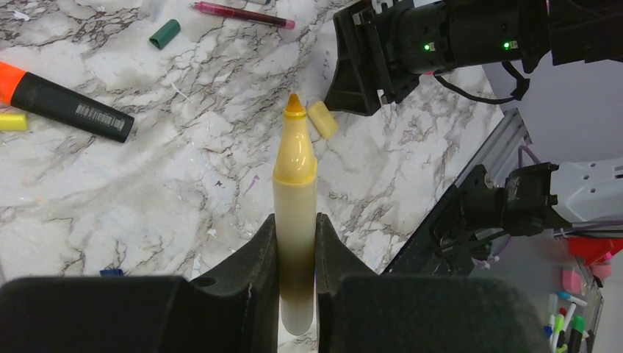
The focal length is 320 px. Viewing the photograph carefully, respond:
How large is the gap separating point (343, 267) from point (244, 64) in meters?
0.31

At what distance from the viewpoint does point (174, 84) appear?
0.974 ft

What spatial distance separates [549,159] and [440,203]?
1.257 feet

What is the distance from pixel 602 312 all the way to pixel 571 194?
780 mm

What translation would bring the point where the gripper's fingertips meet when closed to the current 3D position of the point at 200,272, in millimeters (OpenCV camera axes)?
(-96, 64, 137)

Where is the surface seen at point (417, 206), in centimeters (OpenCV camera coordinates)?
(15.2, 3.8, 46.8)

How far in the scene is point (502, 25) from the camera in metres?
0.22

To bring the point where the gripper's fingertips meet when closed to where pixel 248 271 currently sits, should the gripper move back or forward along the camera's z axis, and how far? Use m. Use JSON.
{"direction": "back", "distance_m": 0.068}

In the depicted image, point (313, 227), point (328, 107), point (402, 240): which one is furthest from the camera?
point (402, 240)

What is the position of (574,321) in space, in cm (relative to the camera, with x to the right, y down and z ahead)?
(55.3, 30.0, 67.1)

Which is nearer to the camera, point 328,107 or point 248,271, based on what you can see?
point 248,271

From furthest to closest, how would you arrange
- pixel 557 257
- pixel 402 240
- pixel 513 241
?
pixel 557 257
pixel 513 241
pixel 402 240

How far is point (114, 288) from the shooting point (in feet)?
0.11

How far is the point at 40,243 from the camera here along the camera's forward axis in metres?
0.23

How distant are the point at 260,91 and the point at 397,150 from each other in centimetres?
21.8

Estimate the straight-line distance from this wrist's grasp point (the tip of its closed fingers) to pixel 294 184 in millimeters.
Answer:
52

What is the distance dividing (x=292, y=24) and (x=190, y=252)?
0.28 meters

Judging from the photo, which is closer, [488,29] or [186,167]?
[488,29]

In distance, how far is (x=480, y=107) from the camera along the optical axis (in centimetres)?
61.3

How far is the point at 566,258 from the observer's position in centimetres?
73.2

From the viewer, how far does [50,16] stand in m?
0.25

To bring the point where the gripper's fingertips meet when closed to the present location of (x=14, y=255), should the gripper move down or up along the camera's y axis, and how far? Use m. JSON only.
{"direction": "down", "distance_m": 0.034}

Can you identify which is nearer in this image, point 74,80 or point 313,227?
point 313,227

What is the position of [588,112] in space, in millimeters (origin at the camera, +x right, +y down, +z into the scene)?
(523, -128, 601)

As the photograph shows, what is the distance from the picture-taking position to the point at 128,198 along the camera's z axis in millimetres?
263

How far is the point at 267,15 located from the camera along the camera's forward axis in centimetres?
35.8

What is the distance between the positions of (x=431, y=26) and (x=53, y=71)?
30.1 cm
